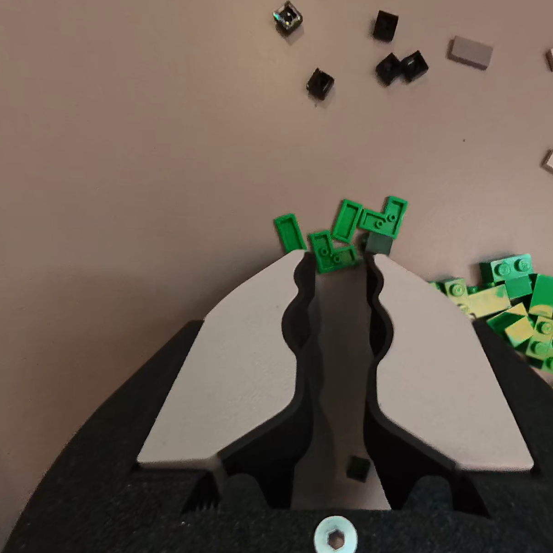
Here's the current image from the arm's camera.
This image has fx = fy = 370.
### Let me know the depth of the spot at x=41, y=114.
158 mm.

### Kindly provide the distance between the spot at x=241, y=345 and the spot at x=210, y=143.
93 mm.

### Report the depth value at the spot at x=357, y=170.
144 mm.

